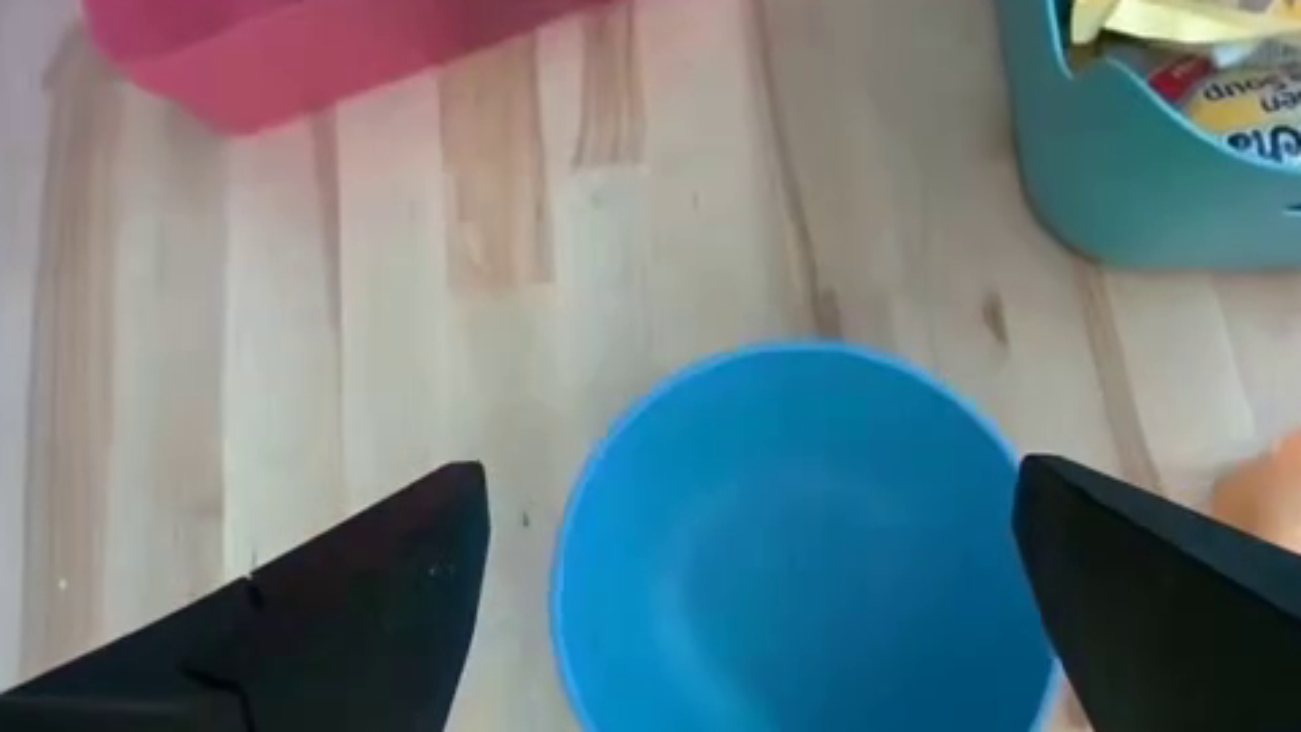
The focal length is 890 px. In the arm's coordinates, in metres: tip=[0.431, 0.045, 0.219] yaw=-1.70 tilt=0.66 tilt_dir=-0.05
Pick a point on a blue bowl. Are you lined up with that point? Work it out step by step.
Blue bowl: at (806, 586)
Going straight down, the gripper lands at: (754, 590)
Offset right in the picture ≈ 0.019 m
Offset up in the picture ≈ 0.001 m
Picture right, in the arm's axes = (cos(yaw), sin(yaw)) = (cos(-1.70), sin(-1.70)) = (-0.129, -0.992)
Picture up, in the arm's axes = (-sin(yaw), cos(yaw)) = (0.992, -0.129)
Move = offset right · picture right + offset up · picture up = 0.019 · (-0.129, -0.992) + 0.001 · (0.992, -0.129) = (-0.001, -0.019) m
Goal = tip + move = (0.431, 0.045) + (-0.001, -0.019) = (0.430, 0.026) m
Distance to move = √((-0.001)² + (-0.019)²) = 0.019 m
Lined up (within 0.02 m)? 0.019 < 0.02, so yes
